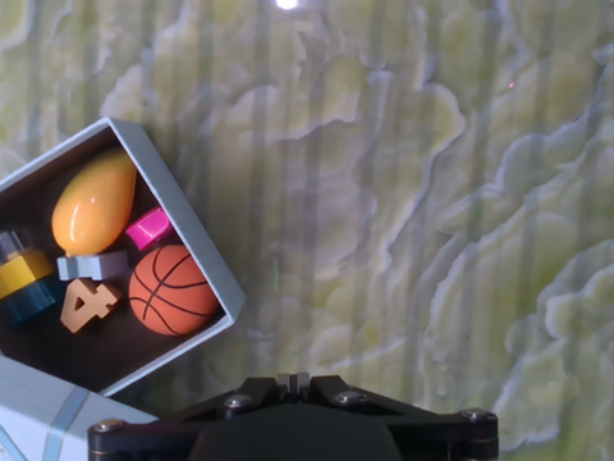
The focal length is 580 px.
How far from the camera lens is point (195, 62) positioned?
405 mm

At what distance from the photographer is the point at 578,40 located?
1.334 ft

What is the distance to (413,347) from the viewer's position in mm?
433

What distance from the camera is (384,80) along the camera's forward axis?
0.408m

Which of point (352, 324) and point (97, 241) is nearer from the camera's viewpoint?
point (97, 241)

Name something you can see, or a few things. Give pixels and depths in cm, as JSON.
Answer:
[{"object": "mango-like fruit", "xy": [92, 205], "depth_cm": 38.2}, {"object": "yellow-banded cylinder", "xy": [14, 273], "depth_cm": 38.8}, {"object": "gift box", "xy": [83, 256], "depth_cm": 39.5}, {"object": "basketball", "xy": [173, 290], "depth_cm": 36.3}]

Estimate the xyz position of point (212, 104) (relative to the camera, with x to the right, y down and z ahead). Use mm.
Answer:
(-67, -89, 409)

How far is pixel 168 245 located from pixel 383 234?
153 millimetres

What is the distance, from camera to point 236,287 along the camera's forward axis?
408 mm

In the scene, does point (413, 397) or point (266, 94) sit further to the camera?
point (413, 397)

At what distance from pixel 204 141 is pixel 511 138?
21.9 centimetres

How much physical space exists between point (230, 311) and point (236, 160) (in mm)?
115

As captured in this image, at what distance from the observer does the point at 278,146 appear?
413mm

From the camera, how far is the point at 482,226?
42.2cm

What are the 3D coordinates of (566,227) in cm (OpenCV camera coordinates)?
(18.8, -0.2, 42.3)

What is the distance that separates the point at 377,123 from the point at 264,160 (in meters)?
0.086

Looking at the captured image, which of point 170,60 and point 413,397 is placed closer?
point 170,60

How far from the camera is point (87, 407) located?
345 mm
